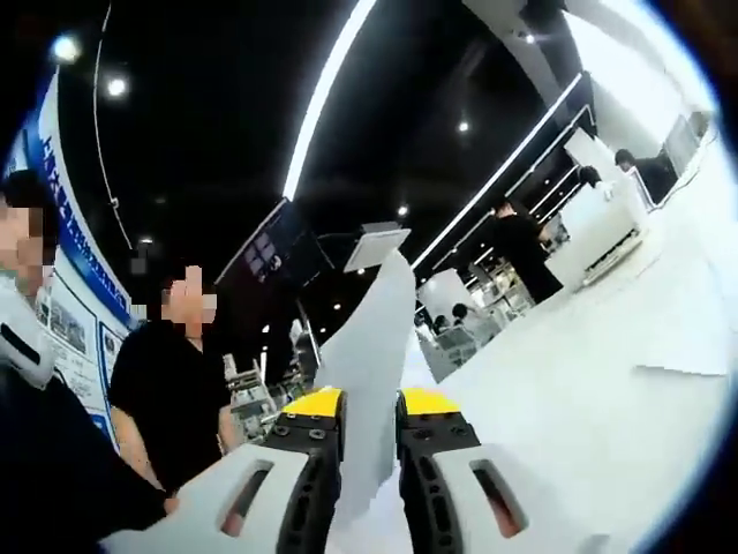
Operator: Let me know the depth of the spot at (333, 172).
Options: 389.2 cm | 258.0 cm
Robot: 258.0 cm
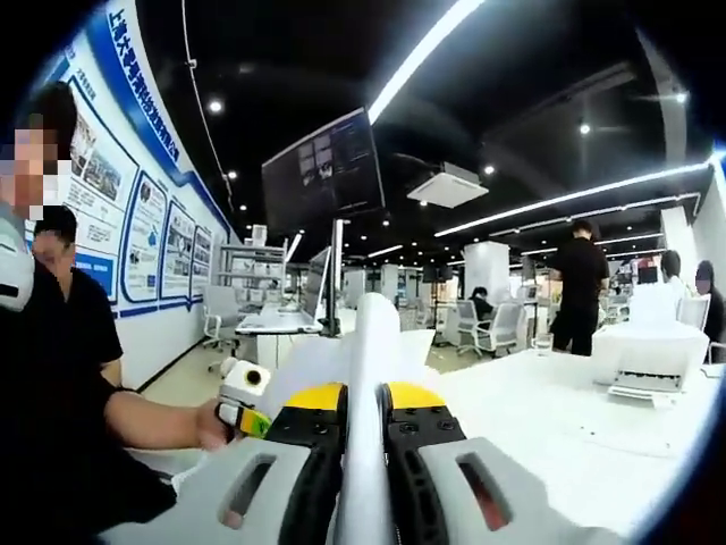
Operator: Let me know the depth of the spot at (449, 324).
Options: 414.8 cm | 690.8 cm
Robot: 414.8 cm
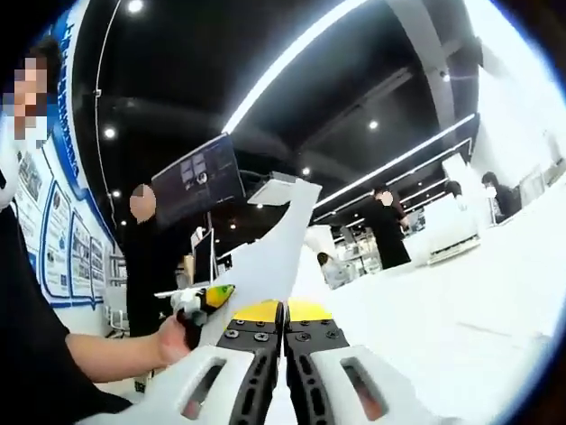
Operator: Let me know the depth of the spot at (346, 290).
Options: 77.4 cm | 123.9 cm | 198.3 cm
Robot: 77.4 cm
